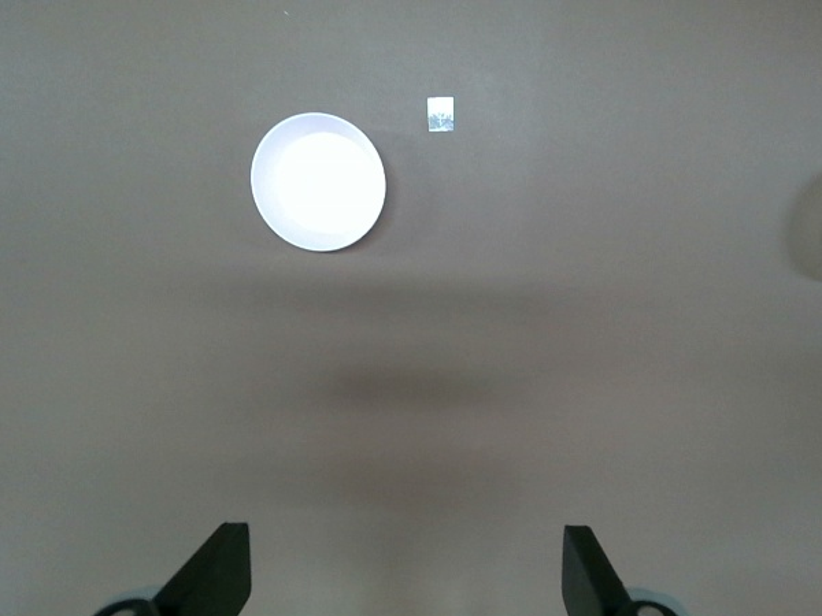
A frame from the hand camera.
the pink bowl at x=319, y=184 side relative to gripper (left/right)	left
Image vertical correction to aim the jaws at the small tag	up
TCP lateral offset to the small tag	0.009 m right
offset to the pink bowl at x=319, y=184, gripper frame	0.109 m left / 0.176 m up / 0.365 m forward
